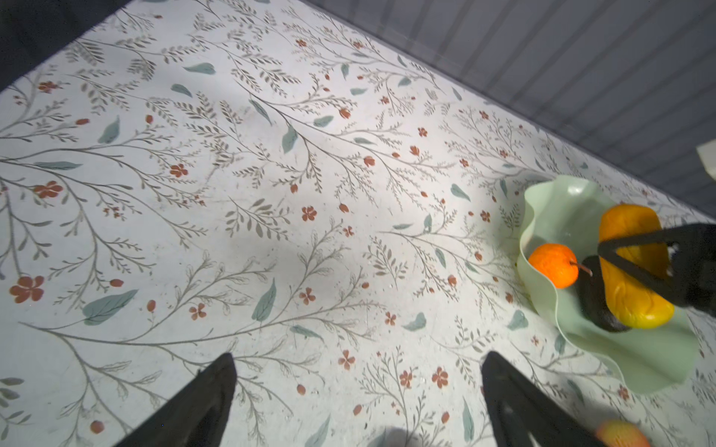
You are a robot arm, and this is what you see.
In the image, does the red-yellow fruit located at (617, 433) appear up or down from the dark oval fruit located at (590, 284)?
=> down
Would moving the gripper to the right take it toward the fruit bowl located at (650, 357)?
=> yes
Hey, can you tell me whether the gripper is to the left of the dark oval fruit located at (590, 284)?
=> yes
